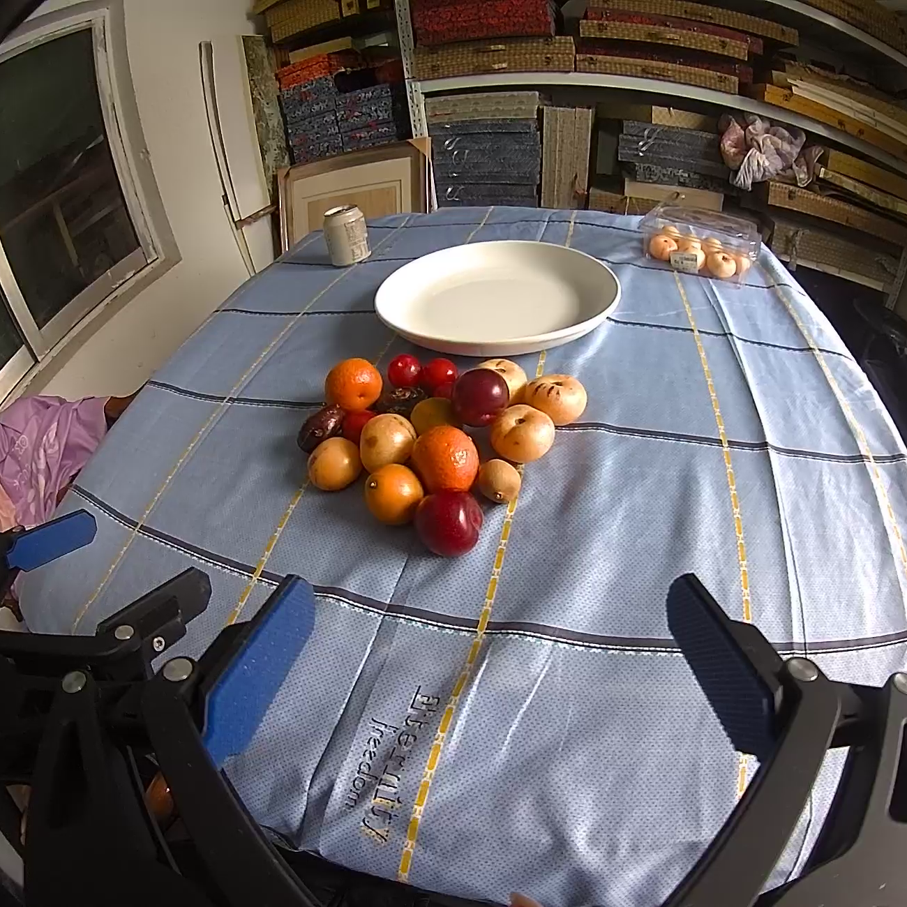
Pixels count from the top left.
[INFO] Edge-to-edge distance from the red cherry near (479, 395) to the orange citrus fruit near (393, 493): 0.053 m
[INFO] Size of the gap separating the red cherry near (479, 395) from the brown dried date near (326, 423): 0.089 m
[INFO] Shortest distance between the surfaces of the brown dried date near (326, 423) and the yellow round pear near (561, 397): 0.137 m
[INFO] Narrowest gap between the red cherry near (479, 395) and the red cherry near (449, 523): 0.058 m
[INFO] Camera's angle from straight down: 43 deg
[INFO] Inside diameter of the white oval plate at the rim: 0.247 m
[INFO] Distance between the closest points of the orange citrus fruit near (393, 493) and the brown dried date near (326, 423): 0.070 m
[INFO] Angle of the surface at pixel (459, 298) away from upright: 88 deg
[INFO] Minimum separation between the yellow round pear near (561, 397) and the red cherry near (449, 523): 0.091 m
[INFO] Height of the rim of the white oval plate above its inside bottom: 0.032 m
